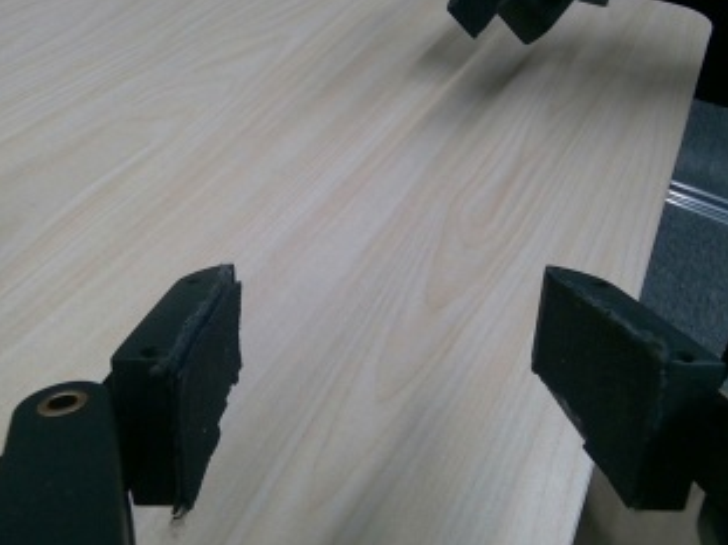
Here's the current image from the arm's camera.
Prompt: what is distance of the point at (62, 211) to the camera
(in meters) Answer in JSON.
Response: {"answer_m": 0.215}

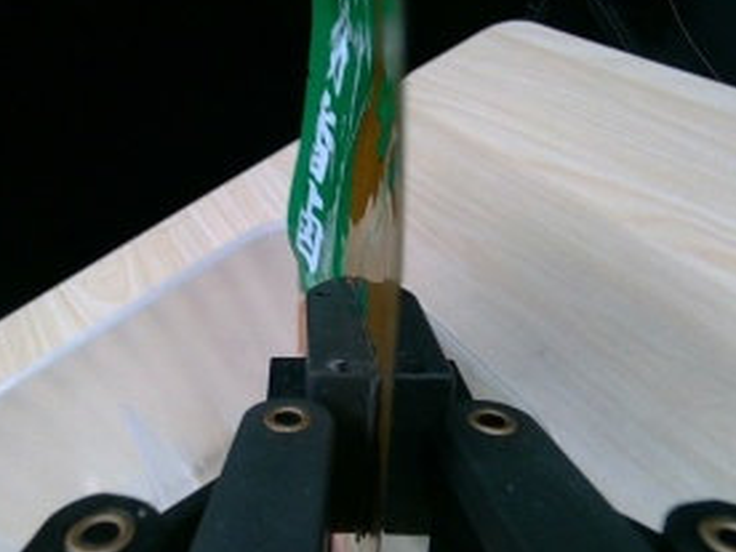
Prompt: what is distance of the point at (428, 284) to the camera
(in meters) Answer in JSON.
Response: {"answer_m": 0.303}

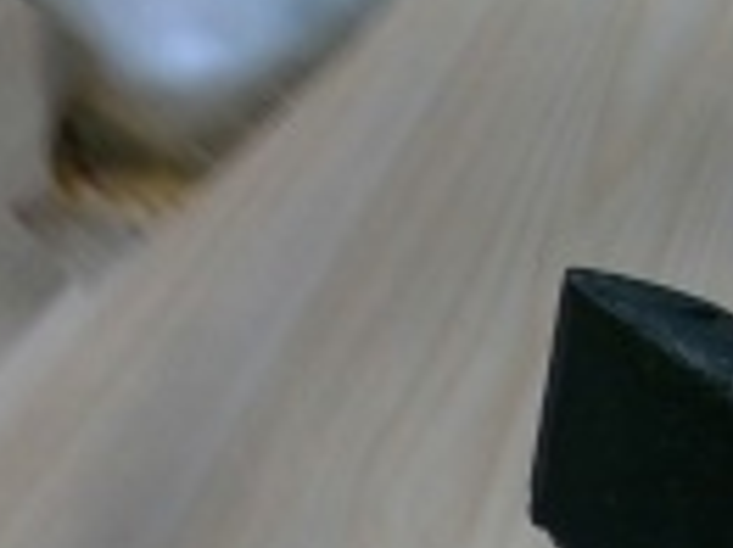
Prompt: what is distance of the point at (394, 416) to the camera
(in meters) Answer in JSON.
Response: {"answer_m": 0.207}

